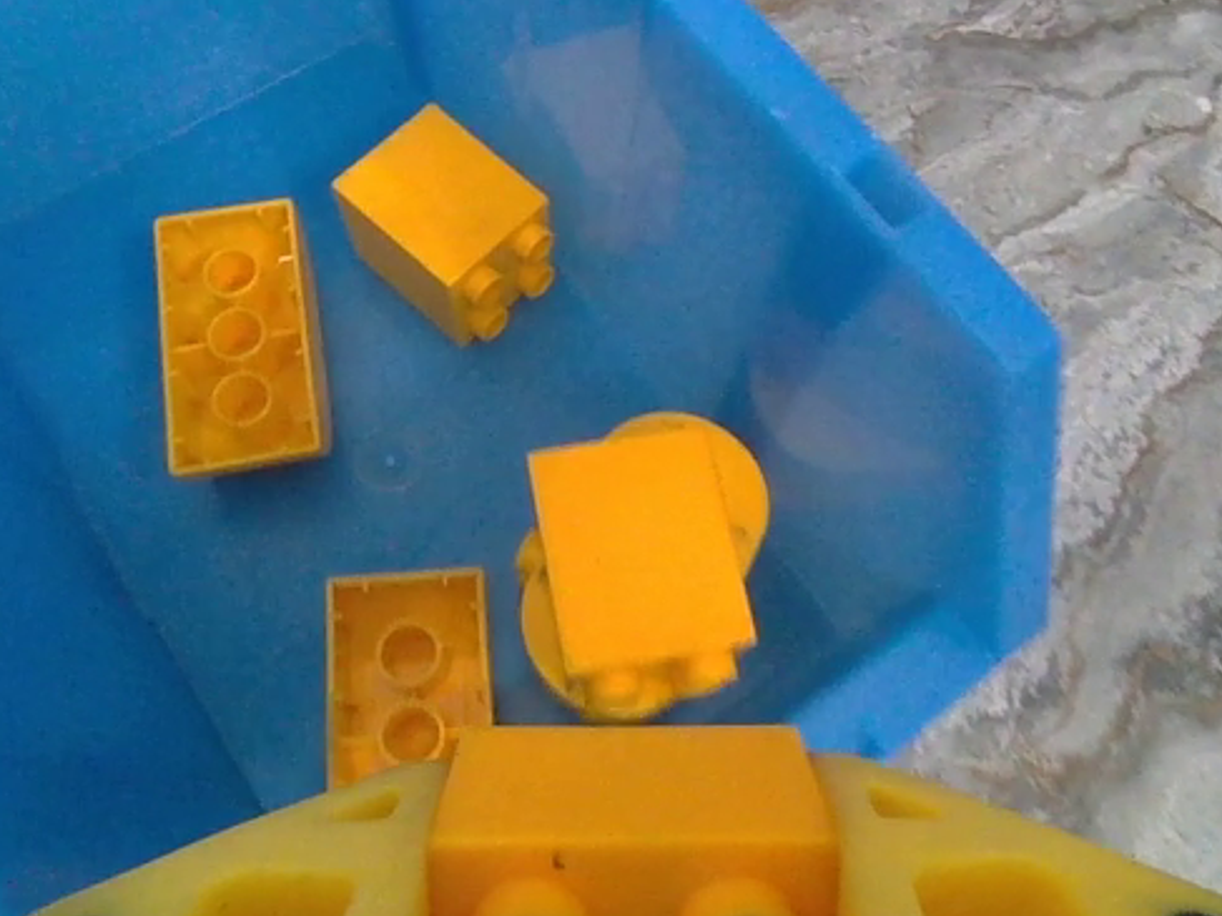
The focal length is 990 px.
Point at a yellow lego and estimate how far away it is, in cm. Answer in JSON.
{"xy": [445, 222], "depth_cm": 22.1}
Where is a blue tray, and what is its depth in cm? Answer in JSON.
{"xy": [61, 46], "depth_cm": 22.0}
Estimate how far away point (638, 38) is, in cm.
15.9
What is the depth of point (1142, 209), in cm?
27.2
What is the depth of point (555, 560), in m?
0.164
